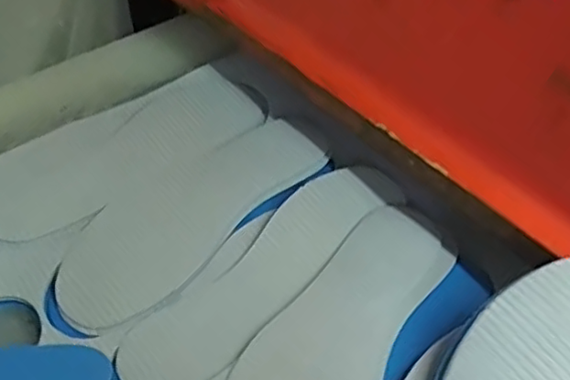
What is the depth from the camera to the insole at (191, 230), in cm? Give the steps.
Edges: (62, 316), (291, 125)
Physical size across the view ≈ 24.5 cm
Size in pixels = √((291 − 62)² + (316 − 125)²) = 298 px
Focal length ≈ 640 px
Depth = focal length × physical size ÷ size in pixels = 640 × 24.5 ÷ 298 = 52.6 cm
